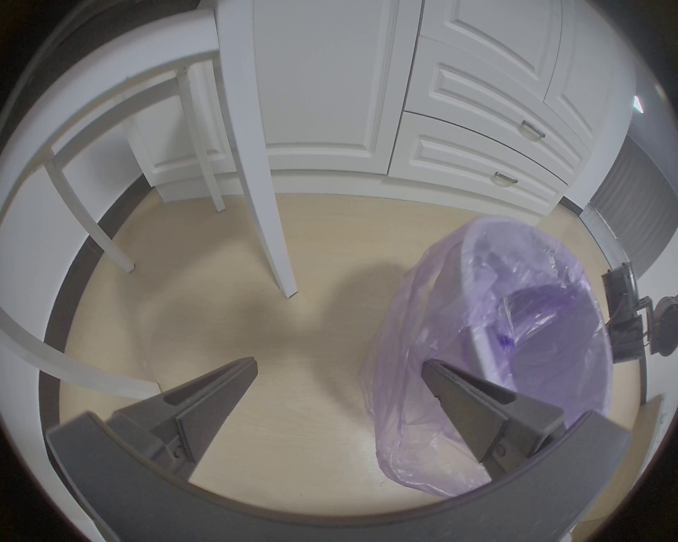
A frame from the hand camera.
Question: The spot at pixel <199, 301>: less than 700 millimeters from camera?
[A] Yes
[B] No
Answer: [A] Yes

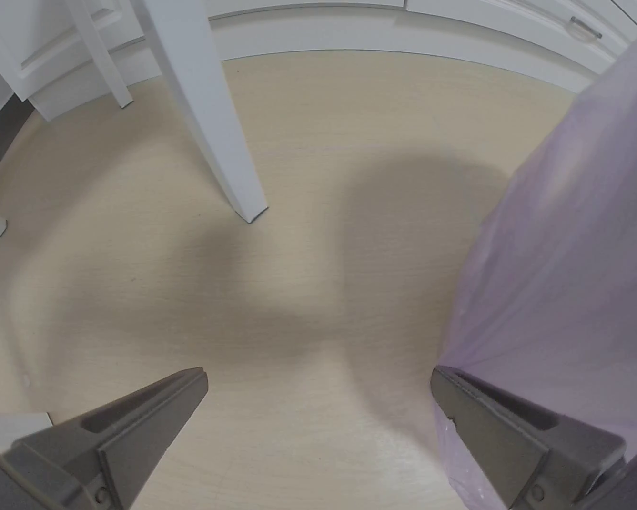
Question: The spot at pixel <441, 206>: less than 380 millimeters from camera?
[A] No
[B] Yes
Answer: [B] Yes

